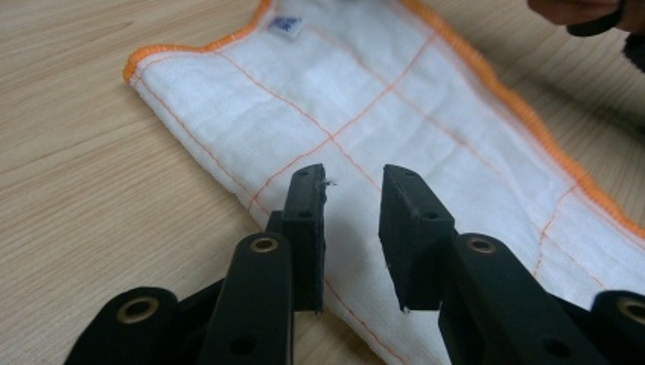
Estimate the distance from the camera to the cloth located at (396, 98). approx. 187 millimetres
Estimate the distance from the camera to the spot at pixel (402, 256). approx. 80 millimetres
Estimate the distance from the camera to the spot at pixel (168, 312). approx. 57 millimetres
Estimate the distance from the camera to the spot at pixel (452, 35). approx. 218 millimetres
